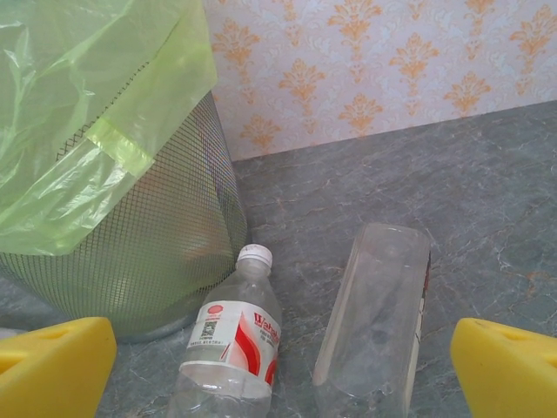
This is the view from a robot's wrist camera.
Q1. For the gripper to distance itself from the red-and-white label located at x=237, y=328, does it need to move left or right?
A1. right

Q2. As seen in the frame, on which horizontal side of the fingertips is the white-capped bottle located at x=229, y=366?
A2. left

